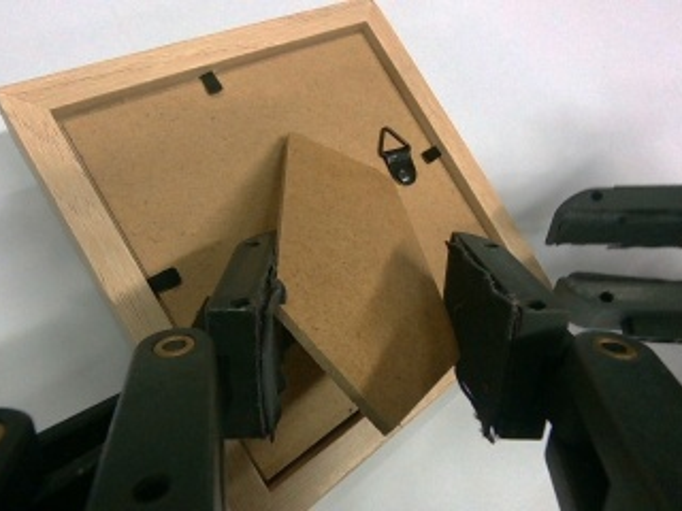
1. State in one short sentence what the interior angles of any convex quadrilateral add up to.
They add up to 360 degrees.
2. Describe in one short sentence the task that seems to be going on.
A gripper seems to be handling the stand on the back of a picture frame.
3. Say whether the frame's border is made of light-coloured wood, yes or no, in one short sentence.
Yes, the border is light-coloured wood.
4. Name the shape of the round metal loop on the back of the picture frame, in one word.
Triangular
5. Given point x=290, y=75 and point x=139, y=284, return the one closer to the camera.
Between point x=290, y=75 and point x=139, y=284, the one more in the foreground is point x=139, y=284.
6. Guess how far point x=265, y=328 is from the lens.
Point x=265, y=328 has a depth from the camera of 7.0 centimeters.
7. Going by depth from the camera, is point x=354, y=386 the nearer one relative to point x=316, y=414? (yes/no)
Yes
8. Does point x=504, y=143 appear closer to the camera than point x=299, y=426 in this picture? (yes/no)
No
